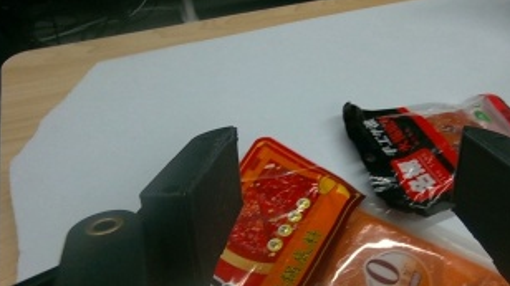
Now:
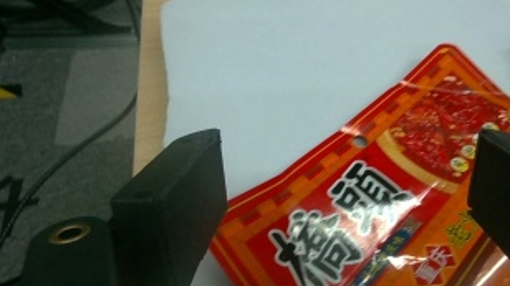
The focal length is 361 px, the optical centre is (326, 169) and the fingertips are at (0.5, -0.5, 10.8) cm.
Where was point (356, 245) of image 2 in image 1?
out of view
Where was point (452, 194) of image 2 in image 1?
[268, 273]
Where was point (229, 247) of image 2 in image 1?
out of view
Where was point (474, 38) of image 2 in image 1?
[299, 117]
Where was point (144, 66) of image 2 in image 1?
[1, 220]
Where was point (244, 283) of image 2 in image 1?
out of view
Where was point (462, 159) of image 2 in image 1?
[278, 239]
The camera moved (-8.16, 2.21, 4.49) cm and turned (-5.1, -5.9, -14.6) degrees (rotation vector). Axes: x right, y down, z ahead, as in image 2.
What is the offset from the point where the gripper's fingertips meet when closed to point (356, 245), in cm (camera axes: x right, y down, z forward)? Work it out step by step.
Match in image 1: out of view, so can't triangulate
Depth: about 14.6 cm
Right of the camera = (x - centre x) * depth / focal length = (356 - 326) * 14.6 / 361 = 1.2 cm
Down from the camera = (y - centre y) * depth / focal length = (245 - 169) * 14.6 / 361 = 3.1 cm
Offset = (right, down, depth) - fingertips = (1.2, 3.1, 14.6) - (0.5, -0.5, 10.8) = (0.7, 3.6, 3.8) cm
Is that point where the fingertips would close? no
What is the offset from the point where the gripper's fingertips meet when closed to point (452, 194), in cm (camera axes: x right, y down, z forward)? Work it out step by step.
Match in image 1: (268, 273)
Lens distortion: small
Corrected for the turn = (268, 273) rotated by (5.1, 5.9, 14.6) degrees = (287, 225)
Parallax in x = 287 - 452 = -165 px
Pixels from centre = 287 - 326 = -39 px
Depth = (focal length * move right - pixels from centre * move ahead) / parallax = (361 * (-8.16) - (-39) * 4.49) / (-165) = (-2945.76 - (-175.11)) / (-165) = -2770.65 / (-165) = 16.8 cm
Right of the camera = (x - centre x) * depth / focal length = (452 - 326) * 16.8 / 361 = 5.9 cm
Down from the camera = (y - centre y) * depth / focal length = (194 - 169) * 16.8 / 361 = 1.2 cm
Offset = (right, down, depth) - fingertips = (5.9, 1.2, 16.8) - (0.5, -0.5, 10.8) = (5.4, 1.7, 6.0) cm
Is that point where the fingertips would close? no
